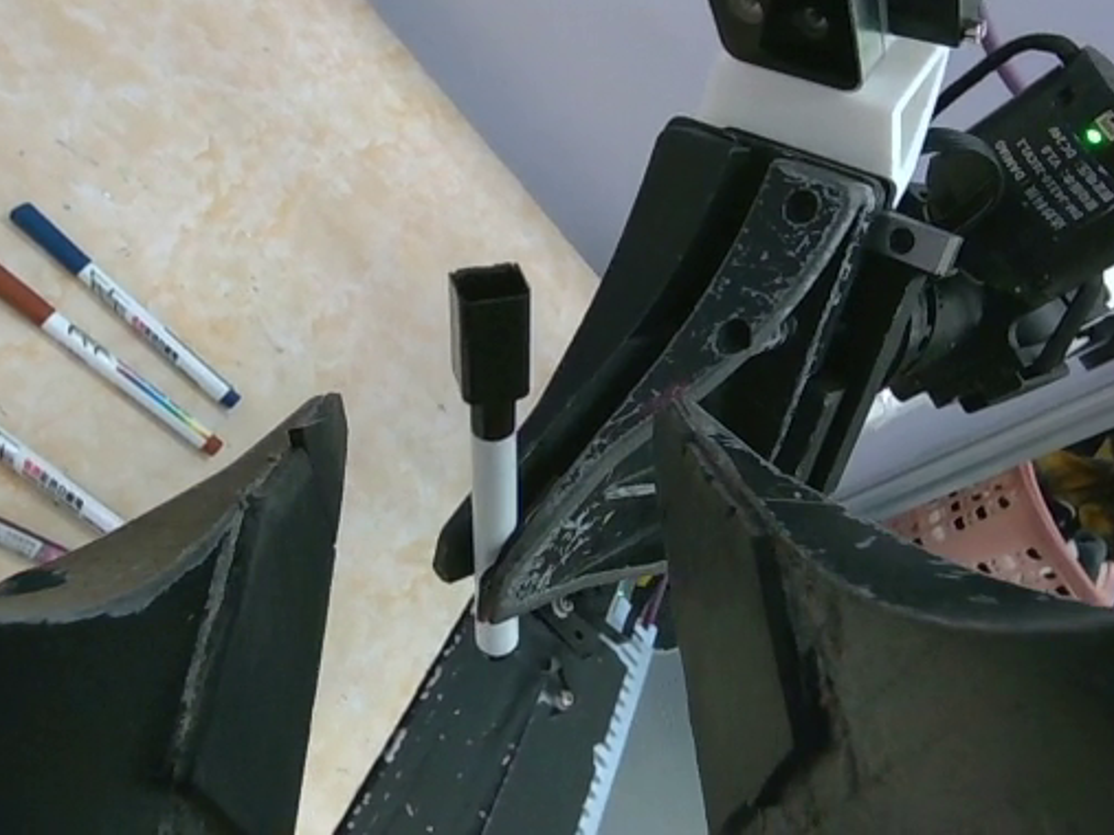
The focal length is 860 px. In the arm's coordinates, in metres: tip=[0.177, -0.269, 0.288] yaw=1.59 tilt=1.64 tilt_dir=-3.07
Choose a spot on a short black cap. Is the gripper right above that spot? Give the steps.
Short black cap: pixel (491, 297)
Spot straight below the gripper: (19, 786)
Offset right in the picture ≈ -0.011 m (measured parallel to the ground, though from here the point appears right of the landing spot)
Offset up in the picture ≈ 0.015 m
Picture right, in the arm's axes = (cos(yaw), sin(yaw)) = (cos(1.59), sin(1.59)) = (-0.019, 1.000)
Picture up, in the arm's axes = (-sin(yaw), cos(yaw)) = (-1.000, -0.019)
Move = offset right × picture right + offset up × picture up = -0.011 × (-0.019, 1.000) + 0.015 × (-1.000, -0.019) = (-0.015, -0.011) m
New position = tip + move = (0.177, -0.269) + (-0.015, -0.011) = (0.162, -0.280) m
Length of the move = √((-0.015)² + (-0.011)²) = 0.019 m
Lined up (within 0.02 m)? 0.019 < 0.02, so yes
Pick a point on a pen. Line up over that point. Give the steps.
Pen: pixel (31, 220)
Spot straight below the gripper: (19, 786)
Offset right in the picture ≈ -0.091 m
Offset up in the picture ≈ 0.228 m
Picture right, in the arm's axes = (cos(yaw), sin(yaw)) = (cos(1.59), sin(1.59)) = (-0.019, 1.000)
Picture up, in the arm's axes = (-sin(yaw), cos(yaw)) = (-1.000, -0.019)
Move = offset right × picture right + offset up × picture up = -0.091 × (-0.019, 1.000) + 0.228 × (-1.000, -0.019) = (-0.226, -0.095) m
New position = tip + move = (0.177, -0.269) + (-0.226, -0.095) = (-0.049, -0.364) m
Length of the move = √((-0.226)² + (-0.095)²) = 0.245 m
Lined up before the move (within 0.02 m)? 0.245 ≥ 0.02, so no
